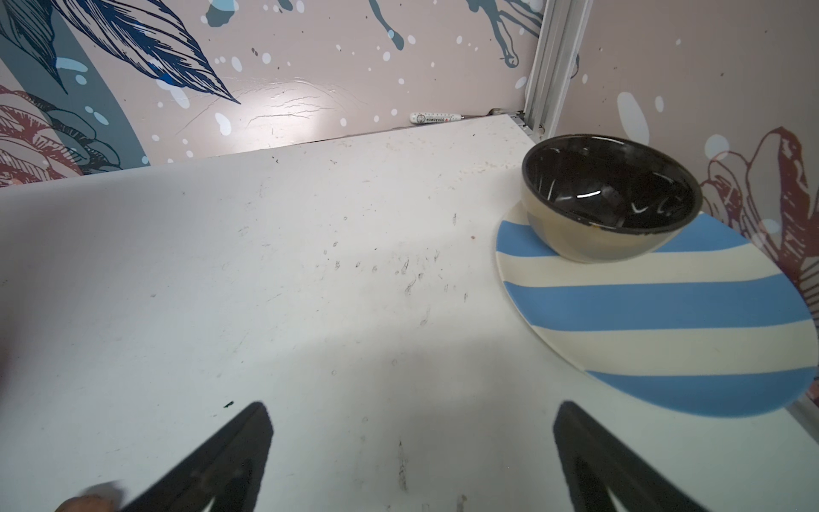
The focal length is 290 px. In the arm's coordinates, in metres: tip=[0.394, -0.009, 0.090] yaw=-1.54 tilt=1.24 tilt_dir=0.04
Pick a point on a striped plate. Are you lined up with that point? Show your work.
Striped plate: pixel (664, 310)
Where the gripper would land if lowered straight down: (414, 469)
Offset right in the image ≈ 0.174 m
Offset up in the image ≈ 0.086 m
Image right, in the arm's axes = (cos(yaw), sin(yaw)) = (cos(-1.54), sin(-1.54)) = (0.031, -1.000)
Image up, in the arm's axes = (-sin(yaw), cos(yaw)) = (1.000, 0.031)
Move = offset right × image right + offset up × image up = 0.174 × (0.031, -1.000) + 0.086 × (1.000, 0.031) = (0.091, -0.171) m
Target = tip + move = (0.394, -0.009) + (0.091, -0.171) = (0.485, -0.180) m
Length of the move = √(0.091² + (-0.171)²) = 0.194 m
Lined up (within 0.02 m)? 0.194 ≥ 0.02, so no
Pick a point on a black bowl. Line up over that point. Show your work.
Black bowl: pixel (611, 190)
Where the gripper would land if lowered straight down: (414, 469)
Offset right in the image ≈ 0.158 m
Offset up in the image ≈ 0.167 m
Image right, in the arm's axes = (cos(yaw), sin(yaw)) = (cos(-1.54), sin(-1.54)) = (0.031, -1.000)
Image up, in the arm's axes = (-sin(yaw), cos(yaw)) = (1.000, 0.031)
Move = offset right × image right + offset up × image up = 0.158 × (0.031, -1.000) + 0.167 × (1.000, 0.031) = (0.172, -0.153) m
Target = tip + move = (0.394, -0.009) + (0.172, -0.153) = (0.566, -0.162) m
Length of the move = √(0.172² + (-0.153)²) = 0.230 m
Lined up to begin with (within 0.02 m)? 0.230 ≥ 0.02, so no
